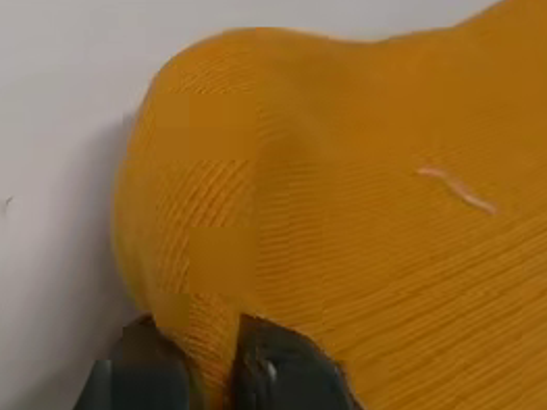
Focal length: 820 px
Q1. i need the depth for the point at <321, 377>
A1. roughly 77mm

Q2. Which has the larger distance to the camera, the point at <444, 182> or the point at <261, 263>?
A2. the point at <444, 182>

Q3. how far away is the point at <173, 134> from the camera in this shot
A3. roughly 105mm

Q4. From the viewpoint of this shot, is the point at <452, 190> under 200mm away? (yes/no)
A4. yes

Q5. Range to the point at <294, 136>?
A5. roughly 123mm

